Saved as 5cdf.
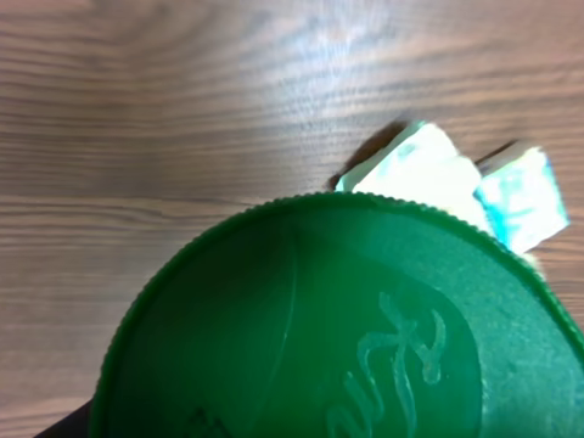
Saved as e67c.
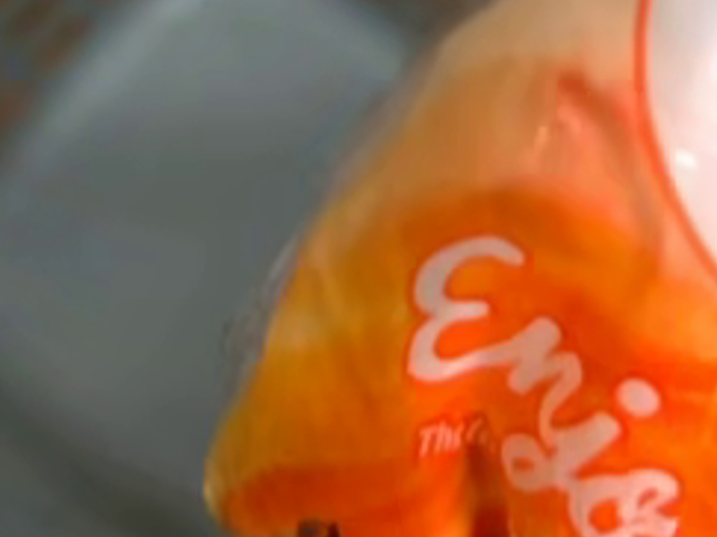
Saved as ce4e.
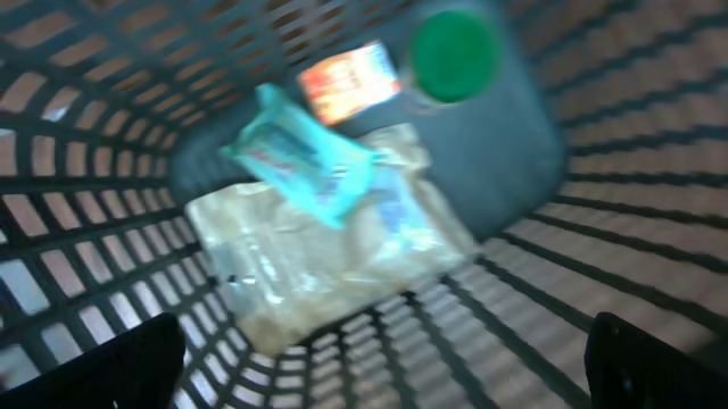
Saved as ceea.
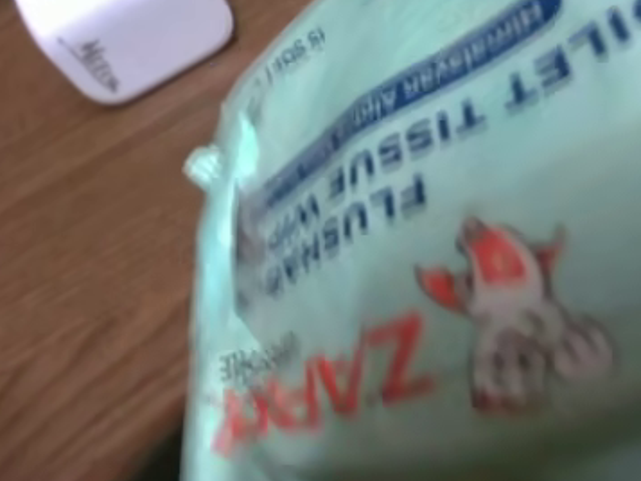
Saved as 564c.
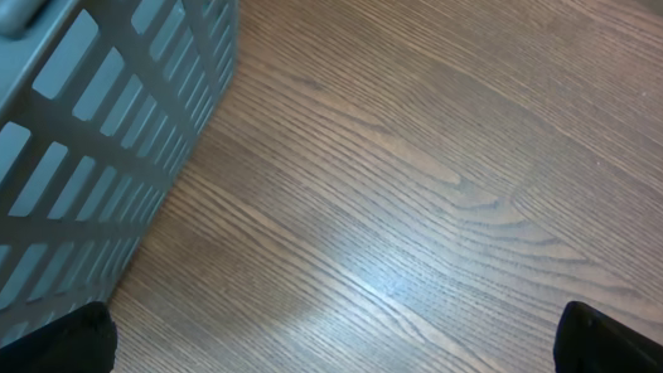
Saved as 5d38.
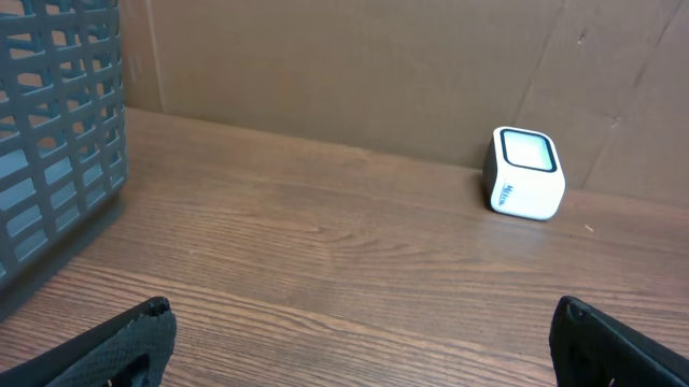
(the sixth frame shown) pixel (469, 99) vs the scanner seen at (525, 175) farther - pixel (469, 99)
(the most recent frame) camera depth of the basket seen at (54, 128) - 0.254m
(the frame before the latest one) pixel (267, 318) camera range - 0.329m
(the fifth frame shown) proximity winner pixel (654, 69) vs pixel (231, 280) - pixel (231, 280)
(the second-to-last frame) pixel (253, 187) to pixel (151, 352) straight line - 0.152m
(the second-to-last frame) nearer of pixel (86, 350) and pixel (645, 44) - pixel (86, 350)
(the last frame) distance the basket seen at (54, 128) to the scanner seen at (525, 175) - 0.495m
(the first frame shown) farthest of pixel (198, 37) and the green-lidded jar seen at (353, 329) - pixel (198, 37)
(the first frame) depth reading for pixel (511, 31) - 0.267m
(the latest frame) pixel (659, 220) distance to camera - 0.517m
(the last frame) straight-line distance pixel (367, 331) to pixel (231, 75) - 0.524m
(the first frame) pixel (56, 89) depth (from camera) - 0.247m
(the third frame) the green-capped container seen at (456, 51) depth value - 0.290m
